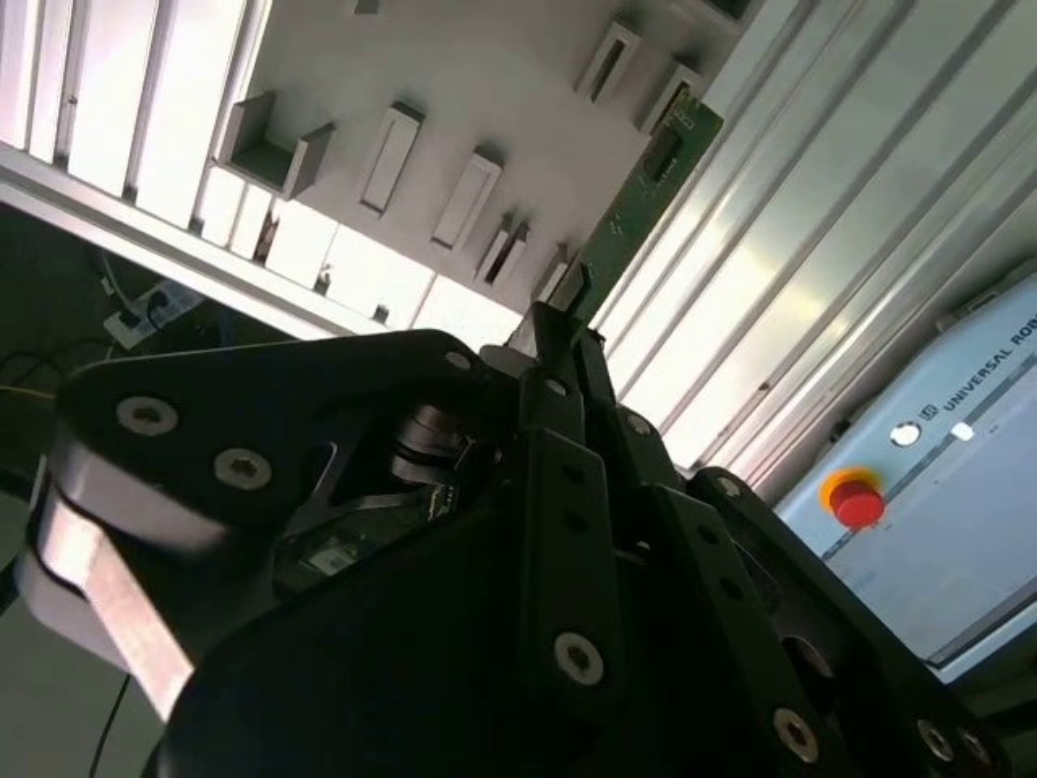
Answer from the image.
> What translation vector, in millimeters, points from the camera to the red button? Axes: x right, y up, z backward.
(207, -73, -383)
